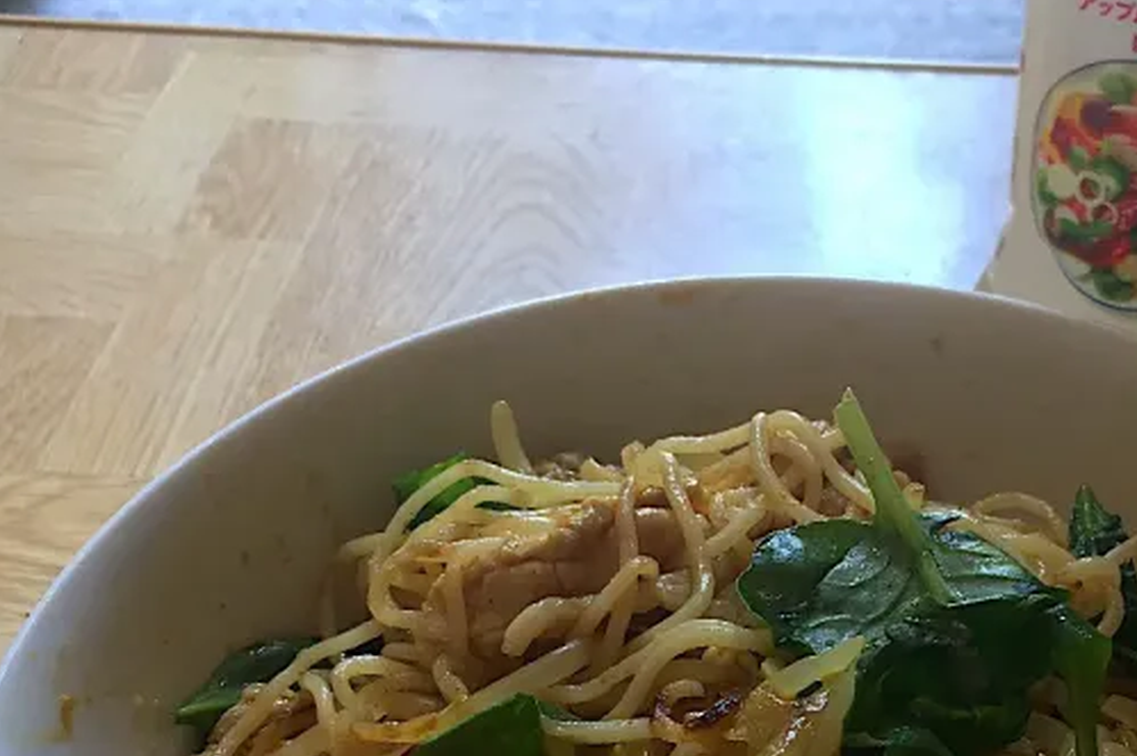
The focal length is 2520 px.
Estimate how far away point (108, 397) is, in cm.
50.6
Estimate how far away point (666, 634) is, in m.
0.361
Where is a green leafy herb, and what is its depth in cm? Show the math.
Pixel: (926, 625)
Endpoints: (789, 529), (1094, 752)
Size in pixels = √((1094 - 789)² + (752 - 529)²) = 378 px
Real size ≈ 5.1 cm
Distance = focal length × real size / size in pixels = 2520 × 5.1 / 378 = 34.0 cm
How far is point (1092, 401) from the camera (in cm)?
41.2
